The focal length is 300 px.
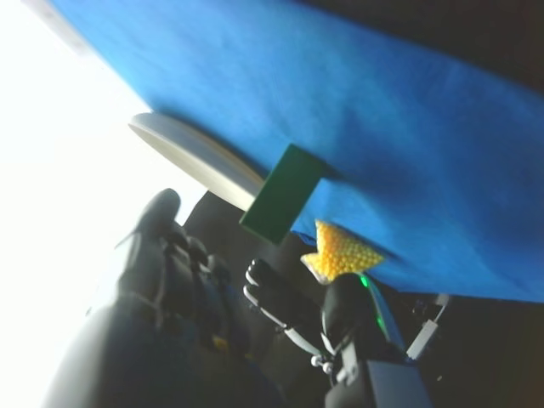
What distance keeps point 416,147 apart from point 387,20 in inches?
1.67

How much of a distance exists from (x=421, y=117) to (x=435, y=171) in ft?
0.088

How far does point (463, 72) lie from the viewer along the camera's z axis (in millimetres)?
61

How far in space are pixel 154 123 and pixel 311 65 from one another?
0.173 meters

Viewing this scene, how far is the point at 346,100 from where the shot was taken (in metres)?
0.093

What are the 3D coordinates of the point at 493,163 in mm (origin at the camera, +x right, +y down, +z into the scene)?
(61, -19, 81)

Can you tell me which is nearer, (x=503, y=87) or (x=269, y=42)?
(x=503, y=87)

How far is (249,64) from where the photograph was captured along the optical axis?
0.345 feet

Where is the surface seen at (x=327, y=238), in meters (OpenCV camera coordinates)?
(0.046, 0.006, 0.281)

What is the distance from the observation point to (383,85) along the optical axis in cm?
7.7

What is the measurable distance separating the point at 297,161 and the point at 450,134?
8.2 cm

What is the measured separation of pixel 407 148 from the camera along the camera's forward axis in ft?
0.320

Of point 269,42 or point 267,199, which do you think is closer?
point 269,42

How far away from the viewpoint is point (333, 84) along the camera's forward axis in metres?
0.089

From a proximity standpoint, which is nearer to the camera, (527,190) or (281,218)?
(527,190)

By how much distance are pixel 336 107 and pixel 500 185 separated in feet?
0.189

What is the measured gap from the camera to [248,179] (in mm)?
242

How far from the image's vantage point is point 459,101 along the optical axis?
0.224 feet

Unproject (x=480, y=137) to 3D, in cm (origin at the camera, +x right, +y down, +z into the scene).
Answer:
(5.3, -2.5, 7.5)

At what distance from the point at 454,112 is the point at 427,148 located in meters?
0.020

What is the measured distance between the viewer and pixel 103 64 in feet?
0.675

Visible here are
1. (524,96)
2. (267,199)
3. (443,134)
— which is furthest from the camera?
(267,199)

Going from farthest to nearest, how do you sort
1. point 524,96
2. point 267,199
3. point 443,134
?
point 267,199, point 443,134, point 524,96
